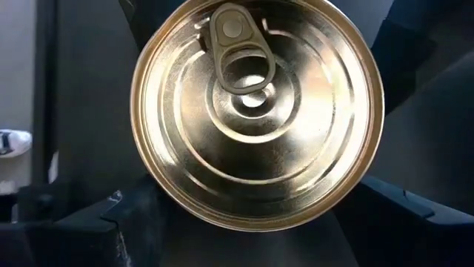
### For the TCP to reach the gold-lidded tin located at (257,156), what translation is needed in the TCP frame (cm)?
Move 0.3cm to the left, 1.9cm up and 2.1cm back.

